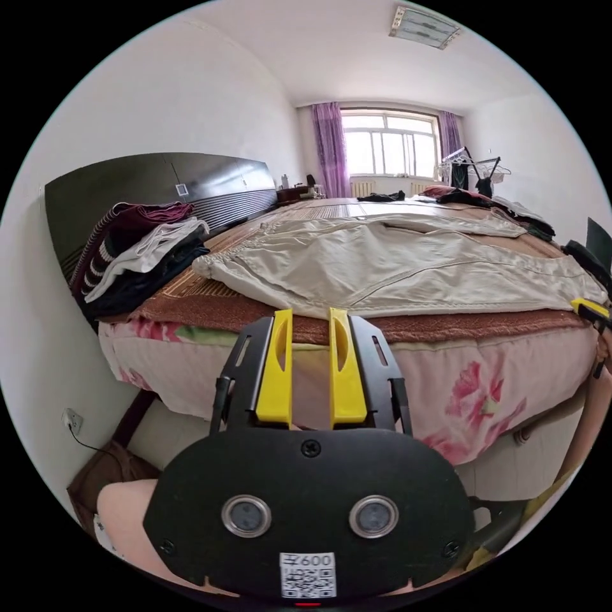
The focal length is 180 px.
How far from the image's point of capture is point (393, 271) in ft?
0.995

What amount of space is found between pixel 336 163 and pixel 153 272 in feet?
17.034

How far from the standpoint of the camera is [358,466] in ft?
0.134

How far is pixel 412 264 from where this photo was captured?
31.8 cm

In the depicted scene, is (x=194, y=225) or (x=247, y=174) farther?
(x=247, y=174)

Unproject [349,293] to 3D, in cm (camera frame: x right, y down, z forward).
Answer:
(6.2, -3.0, 27.7)

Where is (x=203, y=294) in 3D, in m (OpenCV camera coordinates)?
(-0.233, -0.040, 0.353)

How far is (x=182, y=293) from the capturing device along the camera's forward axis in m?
0.390

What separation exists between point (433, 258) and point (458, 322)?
197 mm

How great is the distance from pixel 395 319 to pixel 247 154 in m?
2.976

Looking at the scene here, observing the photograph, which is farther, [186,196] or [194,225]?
[186,196]

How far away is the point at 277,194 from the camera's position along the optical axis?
275.5 centimetres

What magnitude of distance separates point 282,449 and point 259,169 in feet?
10.239

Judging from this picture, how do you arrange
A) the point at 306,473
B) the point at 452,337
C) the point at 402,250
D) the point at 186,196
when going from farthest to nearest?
the point at 186,196, the point at 402,250, the point at 452,337, the point at 306,473

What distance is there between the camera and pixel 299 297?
0.287 m

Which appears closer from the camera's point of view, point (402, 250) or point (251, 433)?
point (251, 433)

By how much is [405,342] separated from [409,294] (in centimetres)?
8.7

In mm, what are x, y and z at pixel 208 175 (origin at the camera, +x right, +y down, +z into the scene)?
(-983, -1334, 1292)

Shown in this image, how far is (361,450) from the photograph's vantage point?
4.5 centimetres

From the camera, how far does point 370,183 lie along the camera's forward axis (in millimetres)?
4040

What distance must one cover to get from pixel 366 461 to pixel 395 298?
239mm

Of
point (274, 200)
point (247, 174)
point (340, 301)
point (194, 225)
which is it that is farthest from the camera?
point (274, 200)

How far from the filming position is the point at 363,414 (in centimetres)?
6.3
